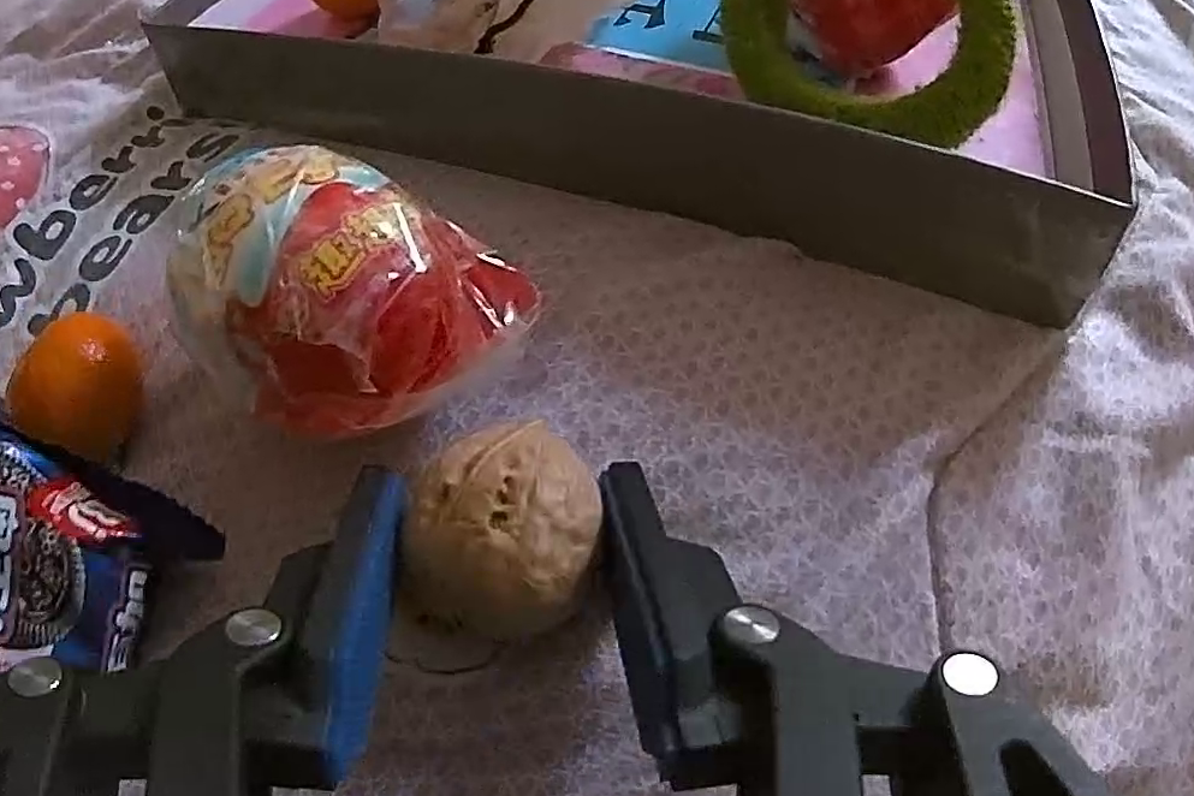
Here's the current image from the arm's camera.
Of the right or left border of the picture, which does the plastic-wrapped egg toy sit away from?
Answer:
Right.
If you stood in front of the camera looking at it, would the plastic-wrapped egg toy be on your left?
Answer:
No.
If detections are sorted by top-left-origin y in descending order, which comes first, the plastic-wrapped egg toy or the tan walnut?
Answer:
The tan walnut.
